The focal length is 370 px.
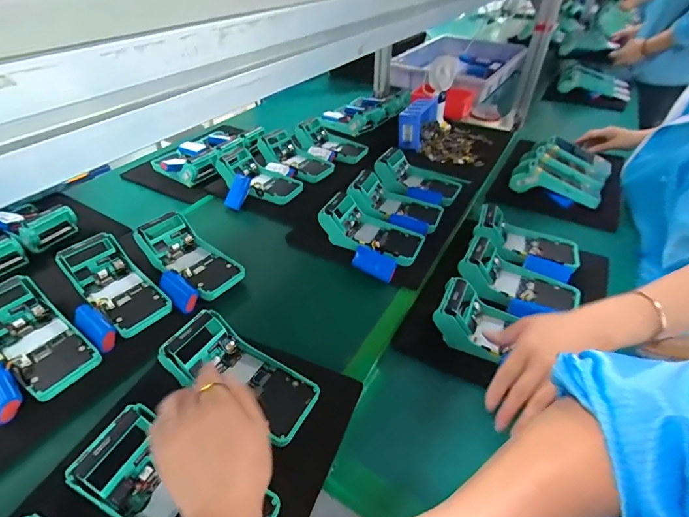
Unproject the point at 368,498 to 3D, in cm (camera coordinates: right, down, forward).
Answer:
(2.4, 23.9, 37.3)

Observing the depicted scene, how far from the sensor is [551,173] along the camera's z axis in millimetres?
795

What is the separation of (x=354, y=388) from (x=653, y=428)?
10.97 inches

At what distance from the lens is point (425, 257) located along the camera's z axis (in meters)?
0.622

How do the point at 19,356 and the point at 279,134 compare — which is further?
the point at 279,134

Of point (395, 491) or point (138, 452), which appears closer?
point (138, 452)

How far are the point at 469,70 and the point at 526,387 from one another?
139.7cm

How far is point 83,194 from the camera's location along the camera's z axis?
0.784m

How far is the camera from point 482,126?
1090 millimetres

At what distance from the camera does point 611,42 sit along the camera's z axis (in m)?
1.538

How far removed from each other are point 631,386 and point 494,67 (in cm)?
143.8

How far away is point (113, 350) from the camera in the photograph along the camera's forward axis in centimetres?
47.0

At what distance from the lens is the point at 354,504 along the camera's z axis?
36.7 centimetres

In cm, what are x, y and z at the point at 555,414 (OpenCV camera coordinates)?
(15.1, 11.2, 26.7)

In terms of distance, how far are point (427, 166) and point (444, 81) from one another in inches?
9.39

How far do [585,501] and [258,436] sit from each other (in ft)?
0.776

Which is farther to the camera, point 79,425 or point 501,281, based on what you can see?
point 501,281

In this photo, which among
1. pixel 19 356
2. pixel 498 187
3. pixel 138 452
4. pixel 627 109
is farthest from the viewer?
pixel 627 109

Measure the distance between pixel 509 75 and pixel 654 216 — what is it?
81.2cm

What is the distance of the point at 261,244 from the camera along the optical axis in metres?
0.663

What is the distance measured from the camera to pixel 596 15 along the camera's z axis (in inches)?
83.61

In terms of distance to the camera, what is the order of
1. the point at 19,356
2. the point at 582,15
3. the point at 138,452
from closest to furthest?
1. the point at 138,452
2. the point at 19,356
3. the point at 582,15

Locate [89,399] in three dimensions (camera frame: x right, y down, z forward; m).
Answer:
(-0.295, 0.163, 0.432)
